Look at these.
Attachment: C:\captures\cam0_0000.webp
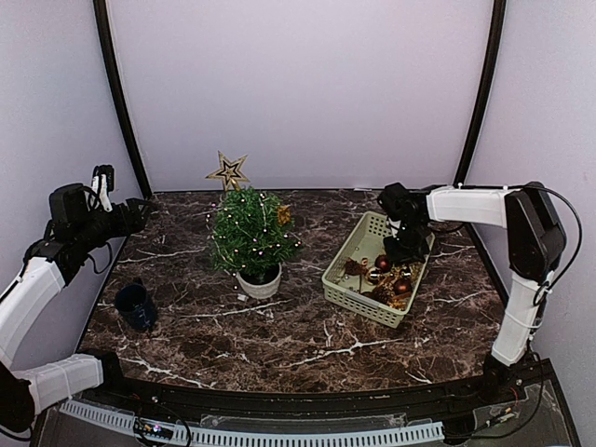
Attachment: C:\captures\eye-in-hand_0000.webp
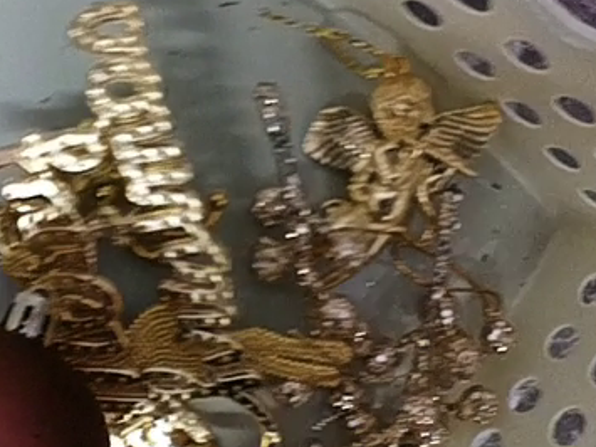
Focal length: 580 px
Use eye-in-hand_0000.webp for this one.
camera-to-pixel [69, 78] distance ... 10.6 cm
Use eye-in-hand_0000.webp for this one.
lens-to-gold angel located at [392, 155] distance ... 11.9 cm
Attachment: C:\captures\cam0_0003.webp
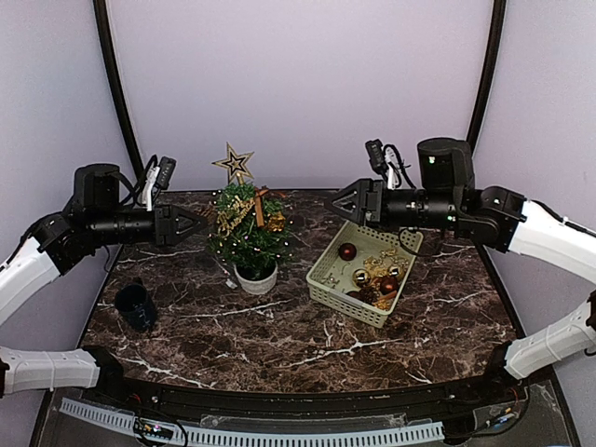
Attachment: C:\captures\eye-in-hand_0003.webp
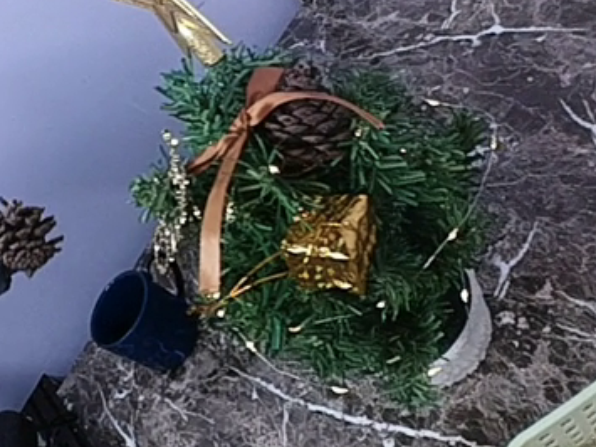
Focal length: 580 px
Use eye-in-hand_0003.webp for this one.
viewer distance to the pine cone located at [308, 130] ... 23.8 cm
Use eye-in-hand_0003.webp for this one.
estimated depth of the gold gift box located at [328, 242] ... 23.0 cm
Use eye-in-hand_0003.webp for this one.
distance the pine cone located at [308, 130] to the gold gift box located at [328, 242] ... 4.8 cm
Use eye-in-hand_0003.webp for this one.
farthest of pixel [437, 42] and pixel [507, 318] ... pixel [437, 42]
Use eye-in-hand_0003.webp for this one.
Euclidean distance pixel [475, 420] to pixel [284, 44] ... 59.1 cm
